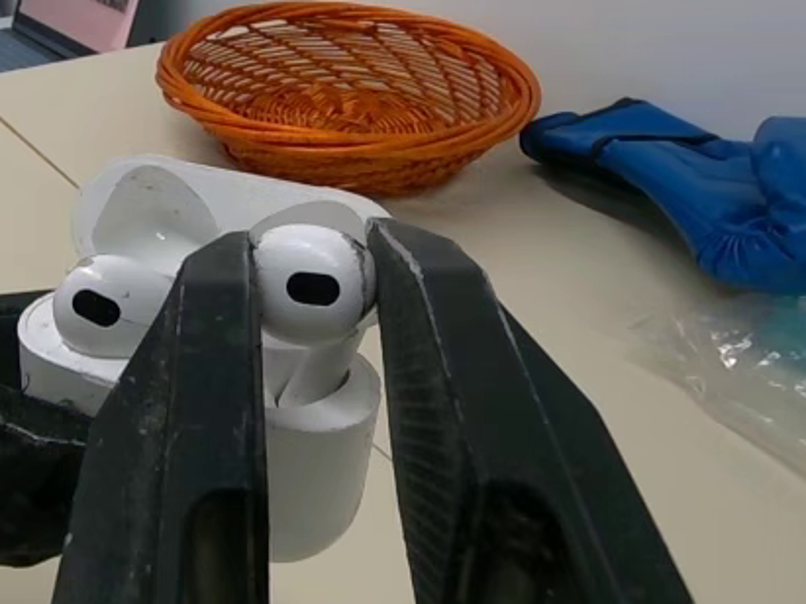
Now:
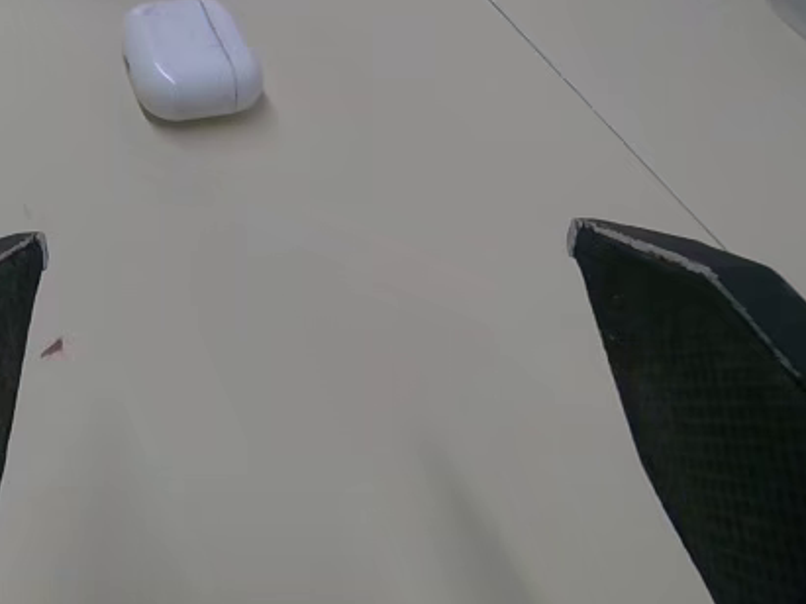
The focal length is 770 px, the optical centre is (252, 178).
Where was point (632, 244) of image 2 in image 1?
on the gripper
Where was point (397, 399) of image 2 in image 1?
out of view
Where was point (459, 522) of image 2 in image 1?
out of view
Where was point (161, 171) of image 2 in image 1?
out of view
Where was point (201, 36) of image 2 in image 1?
out of view
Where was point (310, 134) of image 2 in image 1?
out of view
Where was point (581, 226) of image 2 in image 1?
on the gripper
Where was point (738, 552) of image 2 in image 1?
on the gripper
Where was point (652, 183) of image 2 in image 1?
out of view
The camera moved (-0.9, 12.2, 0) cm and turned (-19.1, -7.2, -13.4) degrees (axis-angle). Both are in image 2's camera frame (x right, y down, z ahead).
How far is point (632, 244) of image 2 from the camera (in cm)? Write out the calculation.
Same point in image 1: it moves with the camera, so can't triangulate
Depth ≈ 8.9 cm
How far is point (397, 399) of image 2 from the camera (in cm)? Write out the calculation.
Same point in image 1: out of view, so can't triangulate
Depth ≈ 19.6 cm
